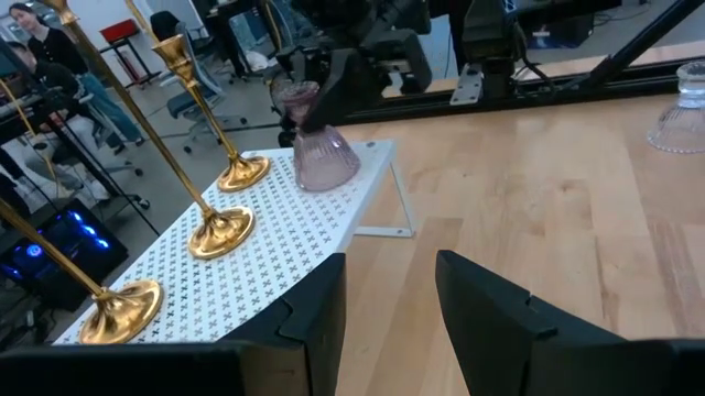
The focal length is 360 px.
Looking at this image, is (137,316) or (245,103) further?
(245,103)

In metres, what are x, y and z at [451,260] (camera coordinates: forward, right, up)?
(0.096, 0.026, -0.016)

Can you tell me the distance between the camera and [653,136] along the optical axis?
46.5cm

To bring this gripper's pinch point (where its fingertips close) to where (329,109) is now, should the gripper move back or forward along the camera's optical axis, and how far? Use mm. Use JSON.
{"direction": "forward", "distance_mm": 203}

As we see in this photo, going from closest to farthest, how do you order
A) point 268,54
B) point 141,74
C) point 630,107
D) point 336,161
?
point 336,161
point 630,107
point 268,54
point 141,74

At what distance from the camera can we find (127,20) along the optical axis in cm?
551.8

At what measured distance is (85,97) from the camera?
2953mm

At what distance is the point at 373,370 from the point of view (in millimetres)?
336

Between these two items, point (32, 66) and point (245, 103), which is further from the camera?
point (245, 103)

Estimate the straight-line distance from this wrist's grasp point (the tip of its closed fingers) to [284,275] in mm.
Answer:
178

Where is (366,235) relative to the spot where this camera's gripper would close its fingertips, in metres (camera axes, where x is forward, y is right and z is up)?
(0.378, 0.005, -0.028)

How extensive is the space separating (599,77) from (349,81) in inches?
18.80

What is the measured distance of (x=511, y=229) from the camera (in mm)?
418

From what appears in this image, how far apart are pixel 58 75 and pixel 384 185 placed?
3096mm

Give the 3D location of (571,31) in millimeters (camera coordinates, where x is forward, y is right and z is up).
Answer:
(2843, 1740, 1375)

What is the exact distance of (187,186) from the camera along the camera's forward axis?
31.4 centimetres

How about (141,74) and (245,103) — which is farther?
(141,74)

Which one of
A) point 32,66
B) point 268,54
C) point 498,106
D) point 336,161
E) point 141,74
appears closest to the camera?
point 336,161

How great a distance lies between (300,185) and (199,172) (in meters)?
2.971

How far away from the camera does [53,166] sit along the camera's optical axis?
2600 mm

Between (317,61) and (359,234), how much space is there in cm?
23.7

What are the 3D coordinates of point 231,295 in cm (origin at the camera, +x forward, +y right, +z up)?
(27.2, -9.4, -7.2)

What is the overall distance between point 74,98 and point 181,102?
0.869 metres

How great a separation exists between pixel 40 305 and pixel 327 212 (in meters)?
2.532

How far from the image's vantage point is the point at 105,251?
2.200m

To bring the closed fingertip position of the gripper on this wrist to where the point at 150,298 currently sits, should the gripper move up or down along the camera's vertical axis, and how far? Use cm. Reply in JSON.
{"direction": "down", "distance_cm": 6.1}

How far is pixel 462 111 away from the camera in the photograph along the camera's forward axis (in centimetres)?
67.0
